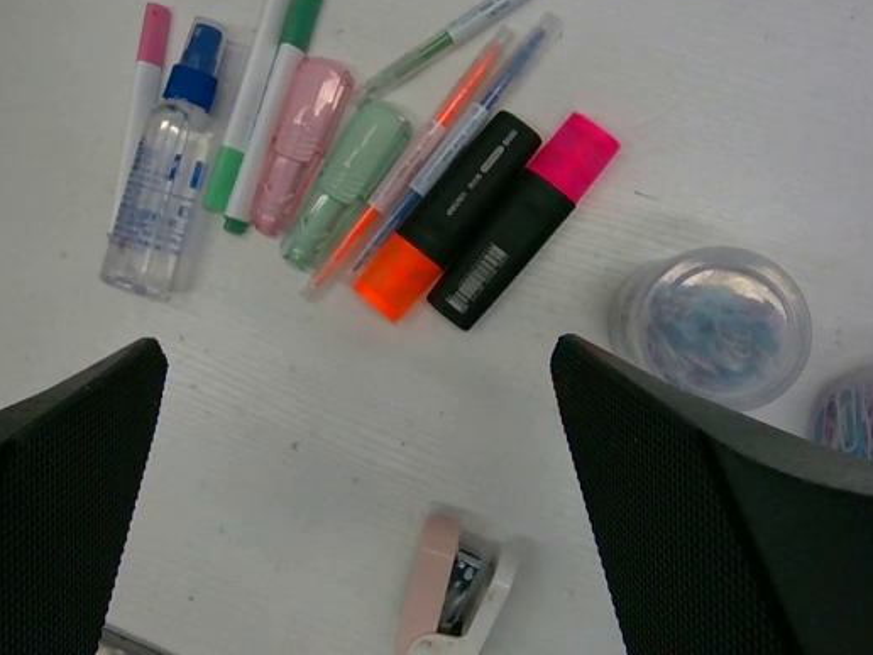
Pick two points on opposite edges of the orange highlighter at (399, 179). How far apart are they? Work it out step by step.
Real span ≈ 14.7 cm
Edges: (319, 288), (510, 31)
Span in the image = √((510 − 319)² + (288 − 31)²) = 320 px
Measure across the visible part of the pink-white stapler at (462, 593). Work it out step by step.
Real span ≈ 3.8 cm
Edges: (412, 581), (502, 603)
Span in the image = √((502 − 412)² + (603 − 581)²) = 93 px
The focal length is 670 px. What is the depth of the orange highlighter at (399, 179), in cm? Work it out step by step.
Depth = focal length × real span / span in the image = 670 × 14.7 / 320 = 30.8 cm
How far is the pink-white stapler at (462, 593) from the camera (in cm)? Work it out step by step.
Depth = focal length × real span / span in the image = 670 × 3.8 / 93 = 27.4 cm
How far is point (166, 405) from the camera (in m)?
0.321
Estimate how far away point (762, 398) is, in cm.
23.8
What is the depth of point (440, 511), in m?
0.298
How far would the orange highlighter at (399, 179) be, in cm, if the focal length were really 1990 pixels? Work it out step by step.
Depth = focal length × real span / span in the image = 1990 × 14.7 / 320 = 91.4 cm
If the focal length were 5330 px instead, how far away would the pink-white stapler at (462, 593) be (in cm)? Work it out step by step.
Depth = focal length × real span / span in the image = 5330 × 3.8 / 93 = 217.8 cm
